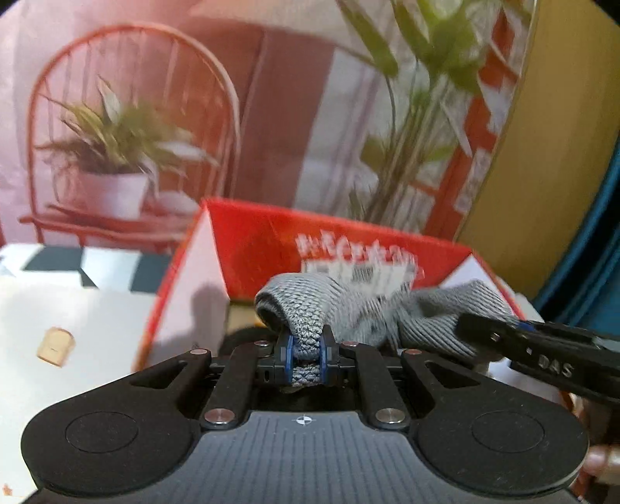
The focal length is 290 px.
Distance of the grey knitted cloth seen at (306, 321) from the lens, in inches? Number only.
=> 5.1
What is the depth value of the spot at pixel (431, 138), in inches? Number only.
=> 18.4
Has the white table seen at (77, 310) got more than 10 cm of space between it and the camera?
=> Yep
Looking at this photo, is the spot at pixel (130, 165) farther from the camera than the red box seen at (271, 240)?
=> Yep
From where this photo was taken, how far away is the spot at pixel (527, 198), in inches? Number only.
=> 19.9
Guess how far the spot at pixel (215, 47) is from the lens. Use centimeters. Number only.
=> 31.8
